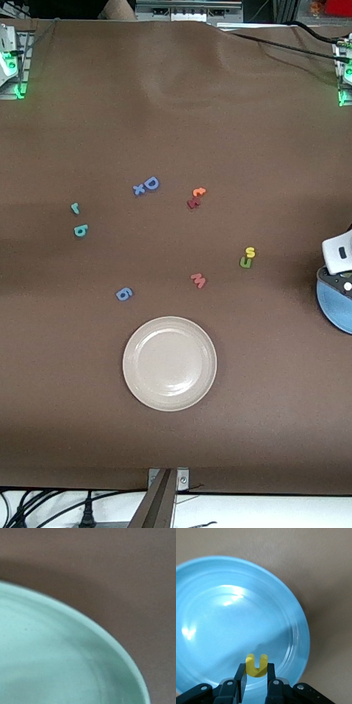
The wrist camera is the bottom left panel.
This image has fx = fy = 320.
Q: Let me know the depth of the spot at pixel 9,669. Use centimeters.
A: 15.4 cm
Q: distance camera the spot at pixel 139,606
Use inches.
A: 6.2 in
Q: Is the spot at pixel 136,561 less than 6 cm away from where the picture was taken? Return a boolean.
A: false
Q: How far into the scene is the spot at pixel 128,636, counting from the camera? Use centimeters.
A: 16.5 cm
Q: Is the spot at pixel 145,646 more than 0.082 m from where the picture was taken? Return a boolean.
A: true
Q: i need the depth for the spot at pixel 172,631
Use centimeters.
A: 17.0 cm
